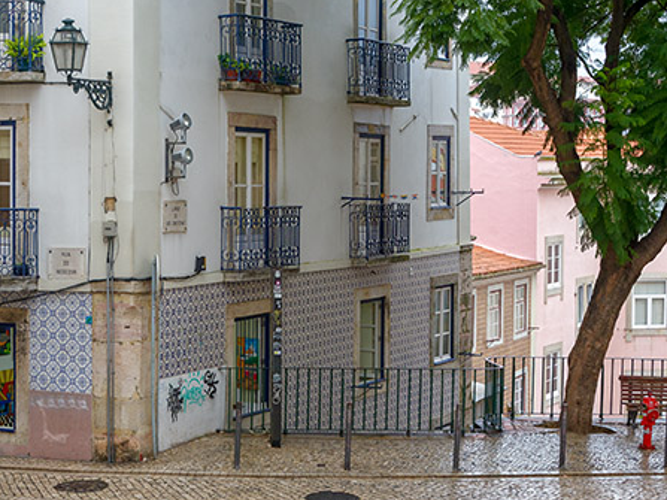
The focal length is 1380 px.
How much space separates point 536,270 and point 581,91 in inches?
442

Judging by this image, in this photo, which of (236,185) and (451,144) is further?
(451,144)

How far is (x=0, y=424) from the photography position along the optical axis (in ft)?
65.0

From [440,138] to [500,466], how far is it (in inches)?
421

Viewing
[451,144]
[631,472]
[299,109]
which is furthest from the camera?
[451,144]

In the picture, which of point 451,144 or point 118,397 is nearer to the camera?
point 118,397

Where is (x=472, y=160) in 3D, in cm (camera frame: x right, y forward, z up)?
(386, 3842, 250)

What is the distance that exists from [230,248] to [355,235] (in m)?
4.05

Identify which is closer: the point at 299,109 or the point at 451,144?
the point at 299,109

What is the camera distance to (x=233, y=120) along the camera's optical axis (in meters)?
21.1

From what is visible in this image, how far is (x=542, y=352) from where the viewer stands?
37917mm

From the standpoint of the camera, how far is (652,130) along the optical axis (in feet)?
62.5

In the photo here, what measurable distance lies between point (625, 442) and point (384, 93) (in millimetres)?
7891

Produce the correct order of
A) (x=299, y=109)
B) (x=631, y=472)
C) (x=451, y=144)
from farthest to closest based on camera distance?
(x=451, y=144) > (x=299, y=109) > (x=631, y=472)

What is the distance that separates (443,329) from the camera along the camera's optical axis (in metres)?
28.4

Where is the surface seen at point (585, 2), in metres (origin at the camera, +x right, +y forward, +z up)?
(4.06, 22.23, 3.99)

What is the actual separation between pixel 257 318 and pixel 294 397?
1809mm

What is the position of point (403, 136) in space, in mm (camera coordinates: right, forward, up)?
(1341, 26359, 2171)

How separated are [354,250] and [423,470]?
6798 mm

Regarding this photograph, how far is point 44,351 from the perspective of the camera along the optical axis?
19400 mm

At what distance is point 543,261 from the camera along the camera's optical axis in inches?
1505

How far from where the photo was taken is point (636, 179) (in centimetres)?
1947

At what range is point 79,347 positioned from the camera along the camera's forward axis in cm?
1921
